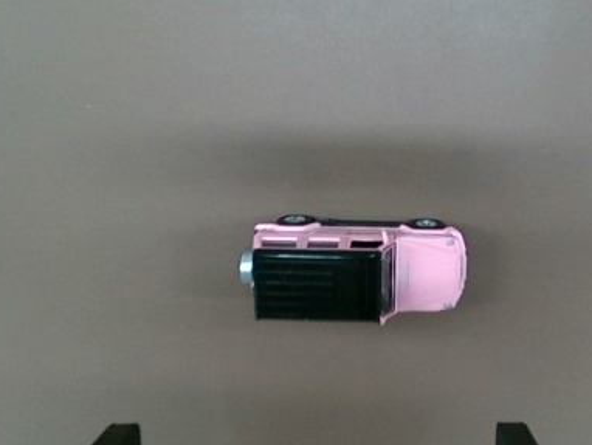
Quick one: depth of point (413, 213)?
36.7 cm.
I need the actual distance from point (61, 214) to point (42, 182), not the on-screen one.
2.3 cm.
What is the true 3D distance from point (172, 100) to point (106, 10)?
6.2 cm.
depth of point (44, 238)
40.3 cm.
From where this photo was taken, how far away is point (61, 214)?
39.6 cm.
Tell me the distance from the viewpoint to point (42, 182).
39.1 cm.
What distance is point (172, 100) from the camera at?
36.5 cm.
